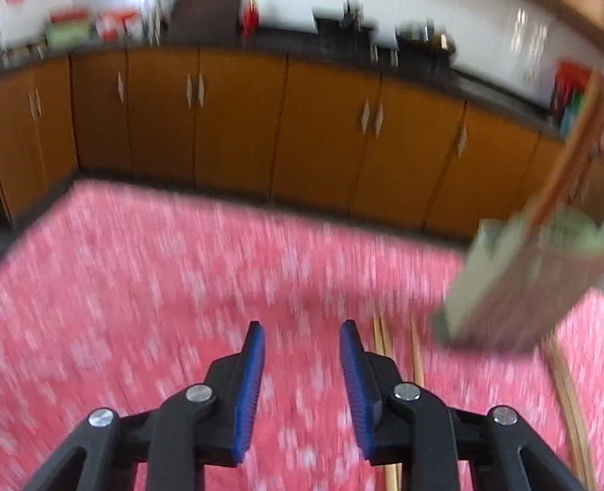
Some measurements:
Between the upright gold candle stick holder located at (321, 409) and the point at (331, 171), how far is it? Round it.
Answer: no upright gold candle stick holder visible
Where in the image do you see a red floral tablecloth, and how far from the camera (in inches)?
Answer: (118, 330), 9 inches
